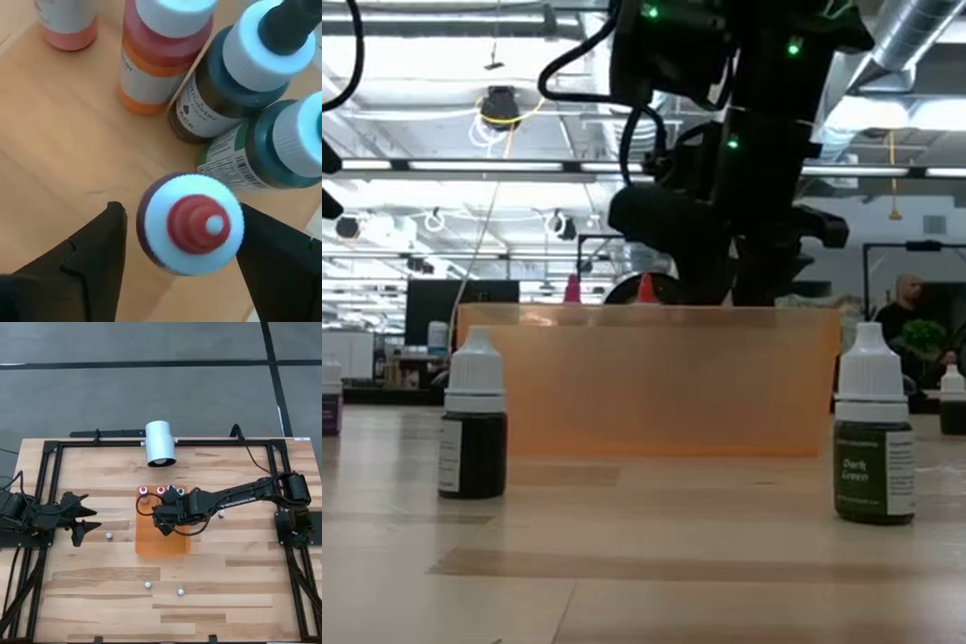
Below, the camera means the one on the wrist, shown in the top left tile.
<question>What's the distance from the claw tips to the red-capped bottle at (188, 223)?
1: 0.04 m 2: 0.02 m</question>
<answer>1</answer>
